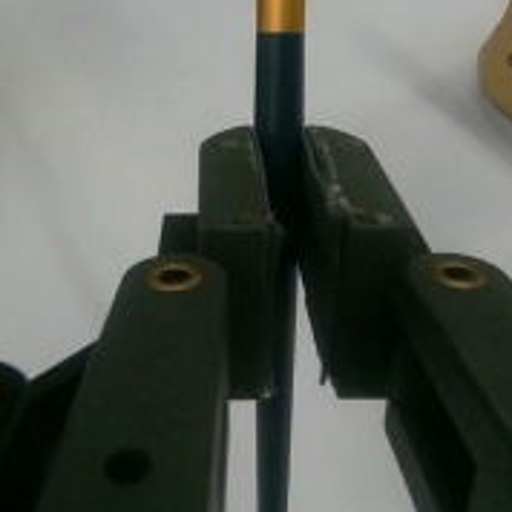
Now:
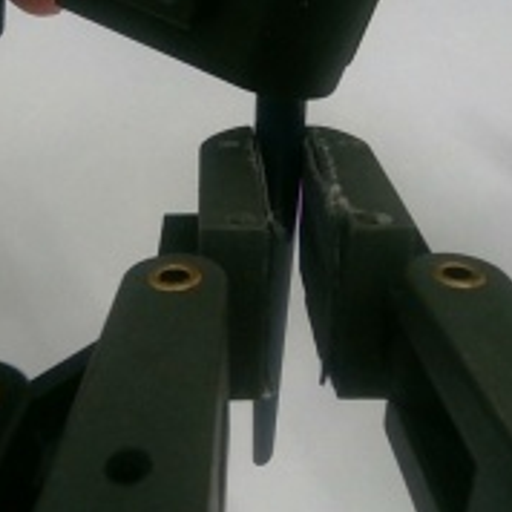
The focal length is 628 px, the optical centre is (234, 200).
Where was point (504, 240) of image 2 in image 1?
[387, 134]
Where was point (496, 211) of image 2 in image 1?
[382, 111]
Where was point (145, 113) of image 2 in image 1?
[82, 49]
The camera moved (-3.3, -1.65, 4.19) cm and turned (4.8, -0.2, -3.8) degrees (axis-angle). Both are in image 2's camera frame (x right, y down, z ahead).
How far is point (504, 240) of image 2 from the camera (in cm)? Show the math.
Match in image 1: (387, 134)
Lens distortion: small
Without the rotation = (387, 134) rotated by (-4.8, 0.2, 3.8) degrees = (391, 197)
Disparity in x = 391 - 504 = -113 px
Pixels from centre = 391 - 234 = 157 px
Depth = (focal length * move right - pixels from centre * move ahead) / disparity = (628 * (-3.3) - 157 * 4.19) / (-113) = (-2072.4 - 657.83) / (-113) = -2730.23 / (-113) = 24.2 cm
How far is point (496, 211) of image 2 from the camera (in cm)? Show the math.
Match in image 1: (382, 111)
Lens distortion: small
Without the rotation = (382, 111) rotated by (-4.8, 0.2, 3.8) degrees = (387, 174)
Disparity in x = 387 - 496 = -109 px
Pixels from centre = 387 - 234 = 153 px
Depth = (focal length * move right - pixels from centre * move ahead) / disparity = (628 * (-3.3) - 153 * 4.19) / (-109) = (-2072.4 - 641.07) / (-109) = -2713.47 / (-109) = 24.9 cm
